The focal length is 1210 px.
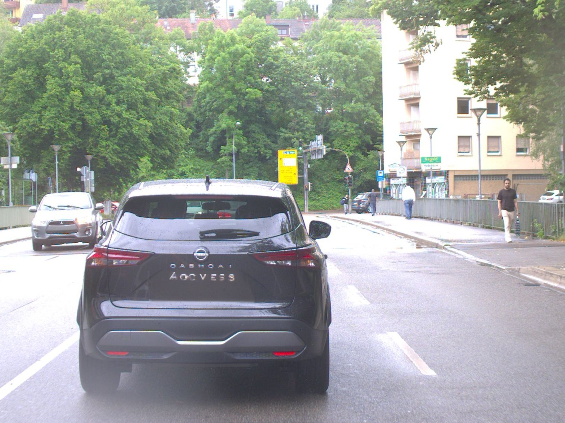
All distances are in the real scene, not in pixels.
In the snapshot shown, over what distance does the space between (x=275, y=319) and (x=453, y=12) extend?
26.2m

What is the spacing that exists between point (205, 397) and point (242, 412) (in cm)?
30

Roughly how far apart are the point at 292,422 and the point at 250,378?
16.0 inches

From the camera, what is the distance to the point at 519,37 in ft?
106

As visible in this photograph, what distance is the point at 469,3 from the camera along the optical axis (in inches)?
1241

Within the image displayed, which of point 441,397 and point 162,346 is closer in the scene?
point 162,346

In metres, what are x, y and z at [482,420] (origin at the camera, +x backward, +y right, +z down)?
(-8.06, 1.33, 1.38)

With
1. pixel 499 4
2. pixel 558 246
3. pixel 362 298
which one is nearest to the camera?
pixel 362 298

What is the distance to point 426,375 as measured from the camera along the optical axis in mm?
10194

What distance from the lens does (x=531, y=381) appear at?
32.0ft

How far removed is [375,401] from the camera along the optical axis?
28.8ft

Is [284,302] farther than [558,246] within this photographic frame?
No

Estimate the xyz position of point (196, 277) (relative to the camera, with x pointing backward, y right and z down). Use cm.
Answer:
(-793, -57, 43)

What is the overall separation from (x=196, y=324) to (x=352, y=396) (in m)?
1.63

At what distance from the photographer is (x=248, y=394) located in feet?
28.8

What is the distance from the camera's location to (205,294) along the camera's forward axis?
793 cm

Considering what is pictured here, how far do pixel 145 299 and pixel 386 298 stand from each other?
965 centimetres

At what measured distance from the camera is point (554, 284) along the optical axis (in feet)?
64.1

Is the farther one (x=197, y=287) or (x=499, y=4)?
(x=499, y=4)

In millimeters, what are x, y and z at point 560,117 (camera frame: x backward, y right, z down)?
(-36766, 8445, -2844)

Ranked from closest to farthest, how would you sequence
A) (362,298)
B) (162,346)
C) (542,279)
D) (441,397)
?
(162,346)
(441,397)
(362,298)
(542,279)

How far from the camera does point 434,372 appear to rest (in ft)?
33.8

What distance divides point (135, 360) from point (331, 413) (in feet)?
4.75
